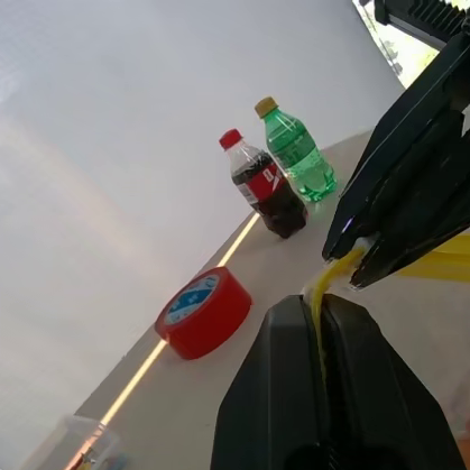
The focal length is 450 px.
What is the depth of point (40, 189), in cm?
79.4
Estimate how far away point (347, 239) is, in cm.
12.3
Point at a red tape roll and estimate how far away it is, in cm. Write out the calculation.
Position in the image: (212, 305)
Edge pixels: (171, 346), (237, 281)
Size in the image = √((237 − 171)² + (346 − 281)²) = 93 px
True size ≈ 11.1 cm
Distance from the camera = focal length × true size ÷ size in the image = 450 × 11.1 ÷ 93 = 53.7 cm
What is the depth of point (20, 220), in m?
0.775
